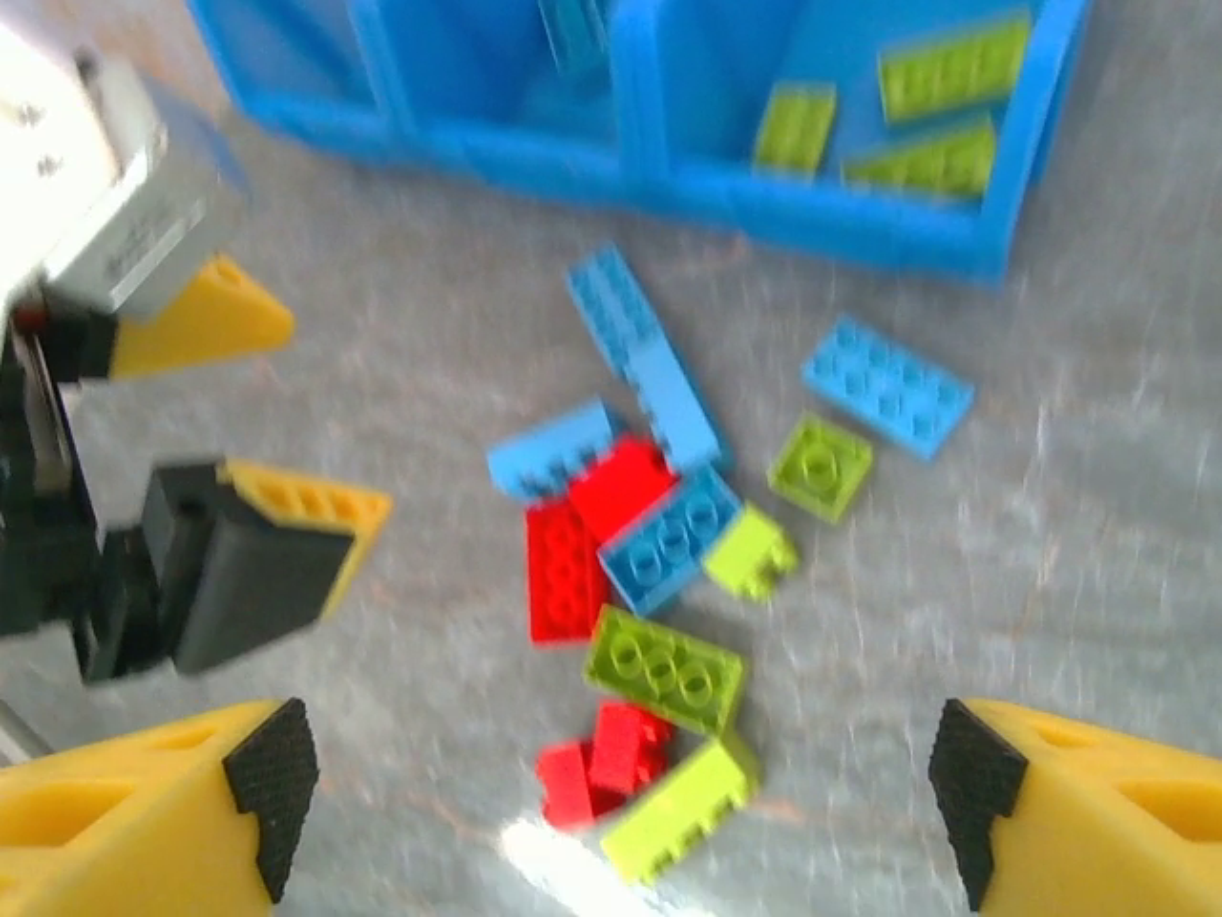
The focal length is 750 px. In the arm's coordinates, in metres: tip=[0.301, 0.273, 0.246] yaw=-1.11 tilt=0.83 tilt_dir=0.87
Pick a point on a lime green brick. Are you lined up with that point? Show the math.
Lime green brick: at (715, 782)
Spot straight below the gripper: (851, 692)
Gap right in the picture ≈ -0.048 m
Gap up in the picture ≈ -0.032 m
Picture right, in the arm's axes = (cos(yaw), sin(yaw)) = (cos(-1.11), sin(-1.11)) = (0.445, -0.896)
Picture up, in the arm's axes = (-sin(yaw), cos(yaw)) = (0.896, 0.445)
Move = gap right · picture right + gap up · picture up = -0.048 · (0.445, -0.896) + (-0.032) · (0.896, 0.445) = (-0.050, 0.029) m
Goal = tip + move = (0.301, 0.273) + (-0.050, 0.029) = (0.251, 0.302) m
Length of the move = √((-0.050)² + 0.029²) = 0.058 m
Lined up (within 0.02 m)? 0.058 ≥ 0.02, so no
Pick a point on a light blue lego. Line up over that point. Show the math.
Light blue lego: at (875, 381)
Spot straight below the gripper: (851, 692)
Gap right in the picture ≈ 0.022 m
Gap up in the picture ≈ 0.124 m
Picture right, in the arm's axes = (cos(yaw), sin(yaw)) = (cos(-1.11), sin(-1.11)) = (0.445, -0.896)
Picture up, in the arm's axes = (-sin(yaw), cos(yaw)) = (0.896, 0.445)
Move = gap right · picture right + gap up · picture up = 0.022 · (0.445, -0.896) + 0.124 · (0.896, 0.445) = (0.121, 0.035) m
Goal = tip + move = (0.301, 0.273) + (0.121, 0.035) = (0.422, 0.308) m
Length of the move = √(0.121² + 0.035²) = 0.126 m
Lined up to begin with (within 0.02 m)? 0.126 ≥ 0.02, so no
